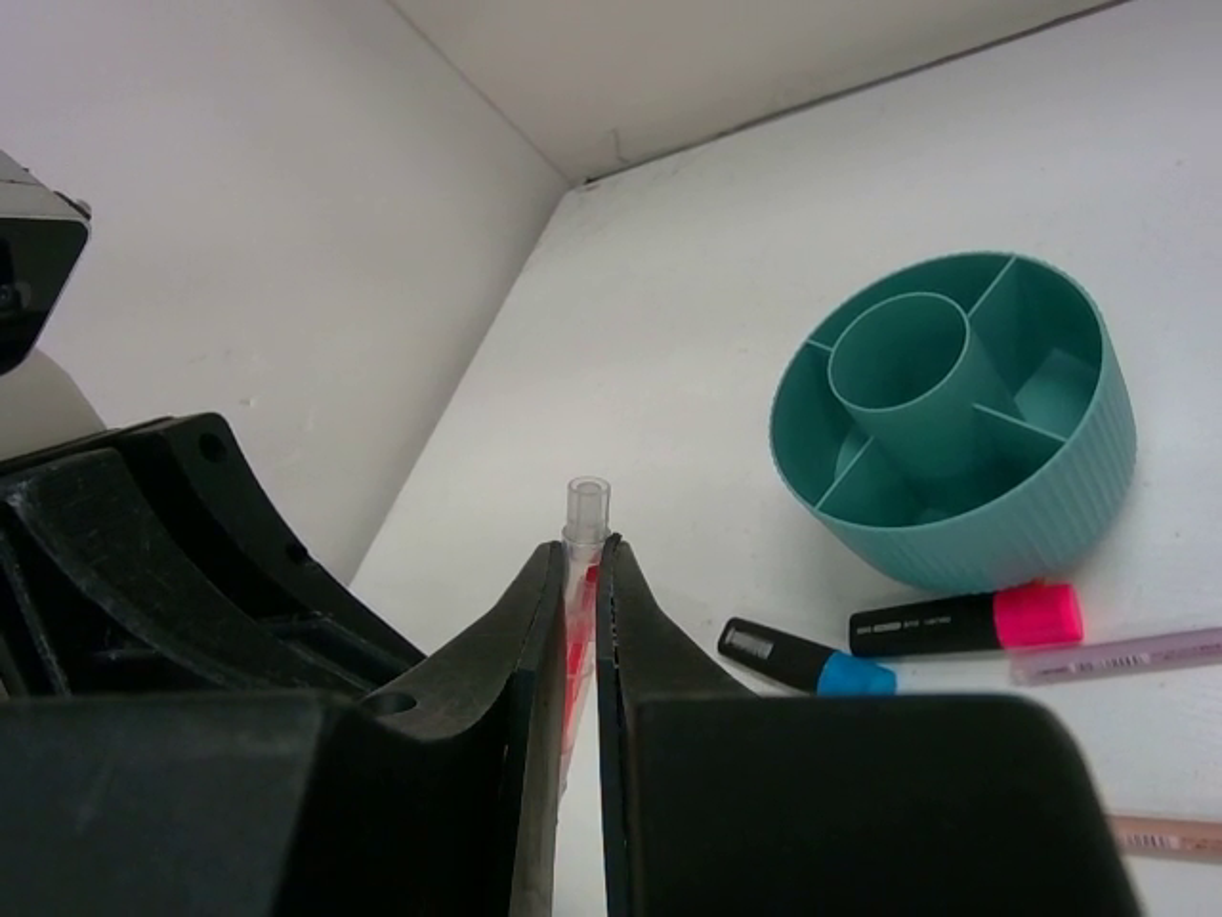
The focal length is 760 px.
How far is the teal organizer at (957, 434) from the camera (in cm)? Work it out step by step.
Real size ~ 13.9 cm
Edge pixels: (788, 485), (1119, 374)
Size in pixels = sqrt((1119 - 788)**2 + (485 - 374)**2) = 349 px
Depth = focal length * real size / size in pixels = 760 * 13.9 / 349 = 30.3 cm
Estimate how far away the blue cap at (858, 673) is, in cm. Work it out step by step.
Real size ~ 3.3 cm
Edge pixels: (821, 673), (892, 673)
Size in pixels = 892 - 821 = 71 px
Depth = focal length * real size / size in pixels = 760 * 3.3 / 71 = 35.3 cm
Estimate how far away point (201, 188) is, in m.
0.708
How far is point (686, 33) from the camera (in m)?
0.698
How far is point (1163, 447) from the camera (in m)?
0.344
